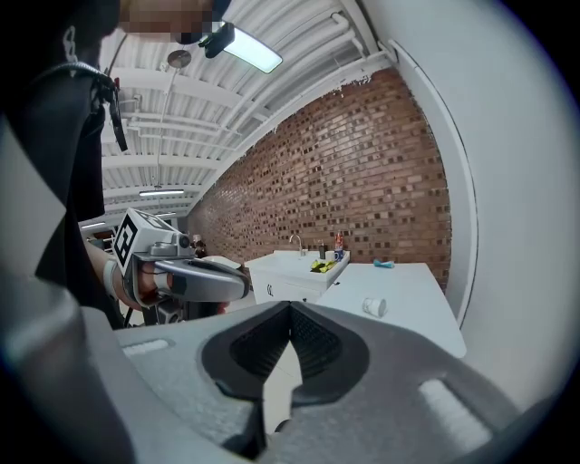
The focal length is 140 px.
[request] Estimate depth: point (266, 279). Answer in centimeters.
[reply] ~130 cm
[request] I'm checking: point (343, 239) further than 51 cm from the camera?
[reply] yes
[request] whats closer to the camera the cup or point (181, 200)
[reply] the cup
